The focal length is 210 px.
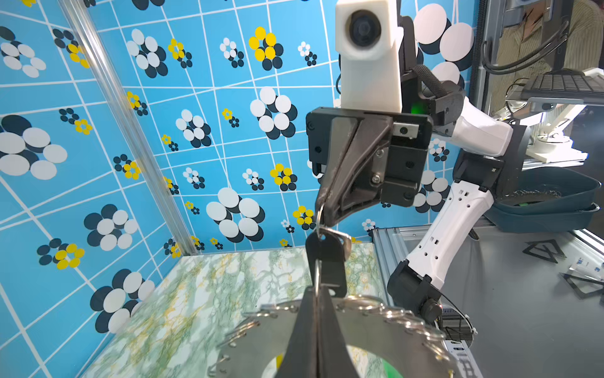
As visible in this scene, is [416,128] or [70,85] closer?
[416,128]

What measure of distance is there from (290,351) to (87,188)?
78.7 centimetres

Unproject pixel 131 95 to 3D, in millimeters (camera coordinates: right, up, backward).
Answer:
(-549, 223, -628)

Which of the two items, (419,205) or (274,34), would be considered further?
(419,205)

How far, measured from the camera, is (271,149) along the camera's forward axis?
681 mm

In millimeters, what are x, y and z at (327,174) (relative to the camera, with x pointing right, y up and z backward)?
(8, 1, -135)

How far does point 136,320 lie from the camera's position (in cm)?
47.8

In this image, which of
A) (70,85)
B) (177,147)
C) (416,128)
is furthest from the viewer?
(177,147)

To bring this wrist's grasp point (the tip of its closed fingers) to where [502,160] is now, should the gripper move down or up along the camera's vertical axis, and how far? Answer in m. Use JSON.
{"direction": "up", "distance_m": 0.075}

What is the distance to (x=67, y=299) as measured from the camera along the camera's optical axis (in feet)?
1.668

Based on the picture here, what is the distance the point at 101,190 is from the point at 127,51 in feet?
1.208

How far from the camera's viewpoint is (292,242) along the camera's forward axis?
80.4cm

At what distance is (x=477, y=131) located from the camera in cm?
31.4

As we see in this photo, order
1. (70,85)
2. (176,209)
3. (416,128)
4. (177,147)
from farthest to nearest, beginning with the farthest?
(176,209) > (177,147) > (70,85) > (416,128)

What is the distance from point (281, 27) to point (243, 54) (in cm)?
12.1

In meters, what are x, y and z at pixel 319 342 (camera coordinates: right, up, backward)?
(0.001, -0.048, -0.064)

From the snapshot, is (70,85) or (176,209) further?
(176,209)

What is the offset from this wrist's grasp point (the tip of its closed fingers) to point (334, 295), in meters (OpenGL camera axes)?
(0.012, -0.014, -0.027)

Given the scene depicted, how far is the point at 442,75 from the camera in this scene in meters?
0.562

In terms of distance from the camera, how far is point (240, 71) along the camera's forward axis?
581 millimetres

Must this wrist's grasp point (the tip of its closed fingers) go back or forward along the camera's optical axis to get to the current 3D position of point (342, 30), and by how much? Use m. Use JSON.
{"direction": "forward", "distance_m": 0.029}

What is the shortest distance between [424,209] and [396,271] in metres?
0.376

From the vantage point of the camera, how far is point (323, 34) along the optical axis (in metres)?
0.530

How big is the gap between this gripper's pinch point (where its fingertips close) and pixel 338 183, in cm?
5.8

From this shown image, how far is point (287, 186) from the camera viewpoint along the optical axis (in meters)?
0.738

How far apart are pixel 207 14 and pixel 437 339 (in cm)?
69.8

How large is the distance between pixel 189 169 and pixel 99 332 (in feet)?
1.435
